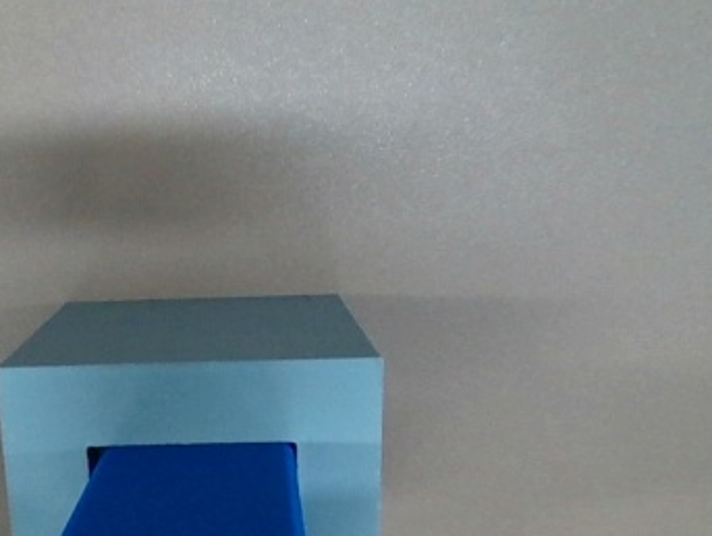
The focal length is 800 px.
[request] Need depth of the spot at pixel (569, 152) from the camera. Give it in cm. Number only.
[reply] 27.0
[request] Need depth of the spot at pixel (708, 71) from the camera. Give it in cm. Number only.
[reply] 27.4
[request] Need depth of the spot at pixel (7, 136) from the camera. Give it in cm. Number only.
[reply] 24.3
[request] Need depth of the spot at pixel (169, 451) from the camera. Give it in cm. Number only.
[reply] 18.1
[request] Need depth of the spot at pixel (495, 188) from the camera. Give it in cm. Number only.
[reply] 26.8
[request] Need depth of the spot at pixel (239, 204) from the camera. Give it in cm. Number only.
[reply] 25.7
